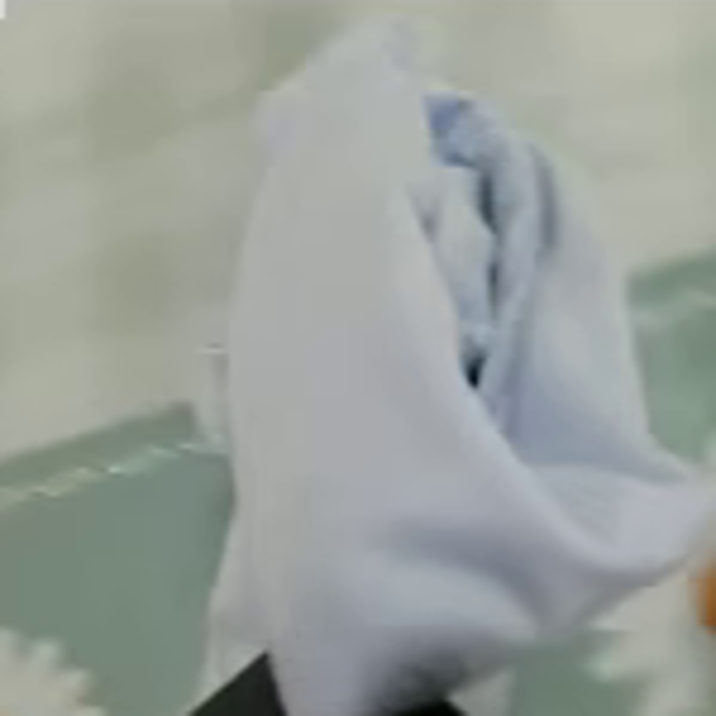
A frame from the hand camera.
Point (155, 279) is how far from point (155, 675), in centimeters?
about 16.5 centimeters
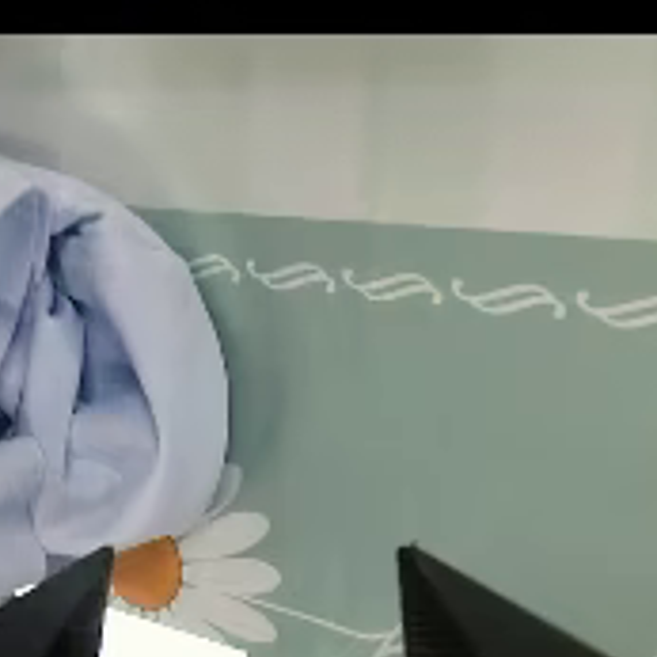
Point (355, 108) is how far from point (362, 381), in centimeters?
about 8.3 centimeters
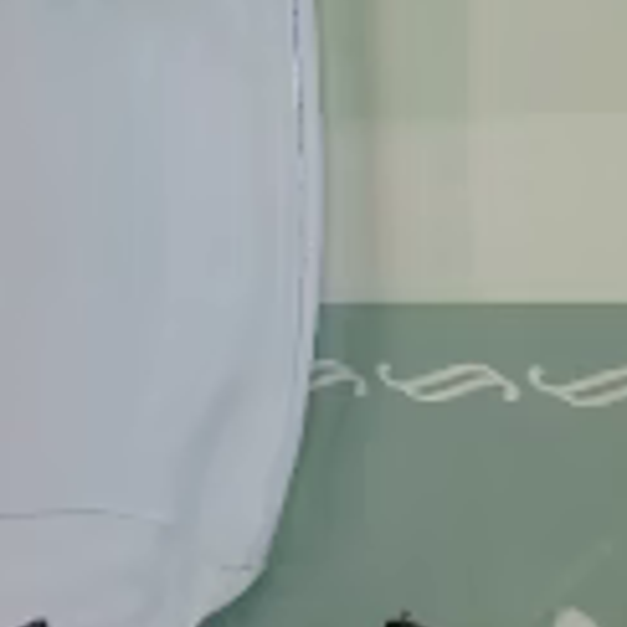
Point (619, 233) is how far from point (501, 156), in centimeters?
about 3.0 centimeters
